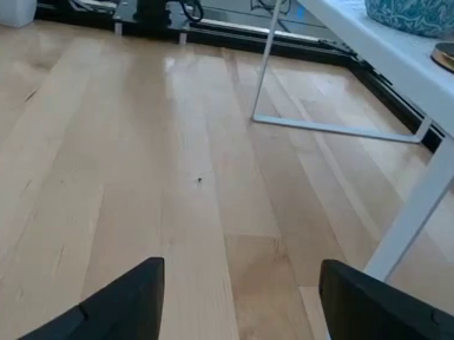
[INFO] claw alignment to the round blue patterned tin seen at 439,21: 0.117m right and 0.080m up
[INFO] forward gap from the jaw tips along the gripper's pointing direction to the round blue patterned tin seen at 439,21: 0.141m
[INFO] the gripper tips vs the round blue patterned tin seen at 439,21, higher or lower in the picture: lower
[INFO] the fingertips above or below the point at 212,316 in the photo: above
